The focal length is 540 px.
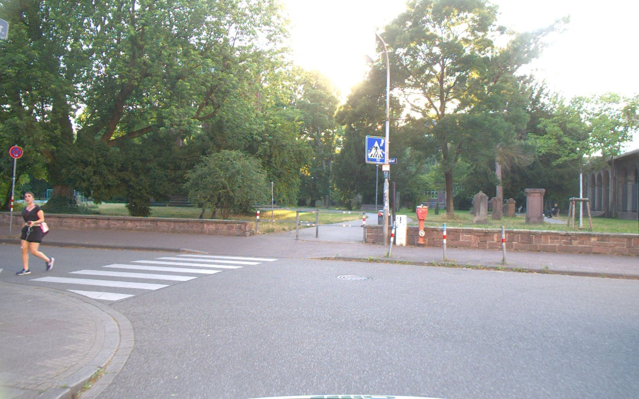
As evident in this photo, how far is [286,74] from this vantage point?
22754 mm

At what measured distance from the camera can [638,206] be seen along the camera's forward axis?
155 feet

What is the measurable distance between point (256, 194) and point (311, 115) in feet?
192

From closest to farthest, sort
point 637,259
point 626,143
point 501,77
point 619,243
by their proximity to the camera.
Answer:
point 637,259 → point 619,243 → point 626,143 → point 501,77

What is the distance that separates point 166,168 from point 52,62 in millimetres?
6940

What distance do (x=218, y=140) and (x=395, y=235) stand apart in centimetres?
977

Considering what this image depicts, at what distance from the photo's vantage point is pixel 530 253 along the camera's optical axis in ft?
49.2

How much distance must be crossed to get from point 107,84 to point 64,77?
4.04 metres

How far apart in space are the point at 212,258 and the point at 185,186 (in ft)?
31.6

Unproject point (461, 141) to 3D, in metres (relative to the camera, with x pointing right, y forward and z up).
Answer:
(9.38, 36.91, 3.58)

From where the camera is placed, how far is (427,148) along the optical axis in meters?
32.7

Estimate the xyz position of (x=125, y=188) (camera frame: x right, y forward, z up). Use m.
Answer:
(-8.70, 23.49, 0.33)

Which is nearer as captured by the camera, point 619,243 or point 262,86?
point 619,243

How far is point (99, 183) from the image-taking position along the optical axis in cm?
2257

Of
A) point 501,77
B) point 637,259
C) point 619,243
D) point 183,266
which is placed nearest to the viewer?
point 183,266

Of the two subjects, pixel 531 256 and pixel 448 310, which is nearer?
pixel 448 310

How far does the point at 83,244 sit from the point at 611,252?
1617 cm

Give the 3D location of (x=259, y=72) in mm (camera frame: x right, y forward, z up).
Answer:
(-2587, 21188, 4659)

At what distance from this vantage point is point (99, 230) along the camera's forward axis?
2076cm

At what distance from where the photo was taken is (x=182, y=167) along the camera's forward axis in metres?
23.3

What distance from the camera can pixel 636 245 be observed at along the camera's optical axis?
15.4 m

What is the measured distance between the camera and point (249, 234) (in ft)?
62.5

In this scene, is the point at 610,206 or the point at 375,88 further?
the point at 610,206
